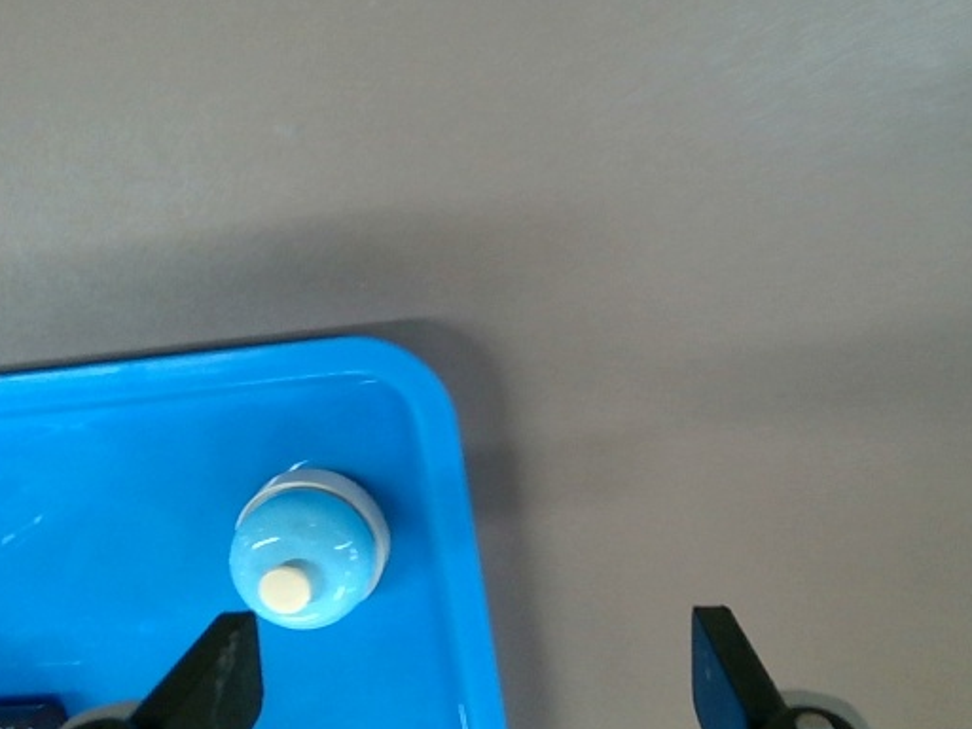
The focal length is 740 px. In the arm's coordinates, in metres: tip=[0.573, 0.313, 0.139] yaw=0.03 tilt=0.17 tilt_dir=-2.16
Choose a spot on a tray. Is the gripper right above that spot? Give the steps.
Tray: pixel (105, 468)
Where the gripper would land: (527, 413)
Offset right in the picture: about -0.186 m
Offset up in the picture: about -0.028 m
Picture right, in the arm's axes = (cos(yaw), sin(yaw)) = (cos(0.03), sin(0.03)) = (1.000, 0.030)
Picture up, in the arm's axes = (-sin(yaw), cos(yaw)) = (-0.030, 1.000)
Move = offset right * picture right + offset up * picture up = -0.186 * (1.000, 0.030) + (-0.028) * (-0.030, 1.000) = (-0.185, -0.034) m
Goal = tip + move = (0.573, 0.313) + (-0.185, -0.034) = (0.388, 0.279) m
Length of the move = sqrt((-0.185)^2 + (-0.034)^2) = 0.188 m
Lined up (within 0.02 m)? 0.188 >= 0.02, so no
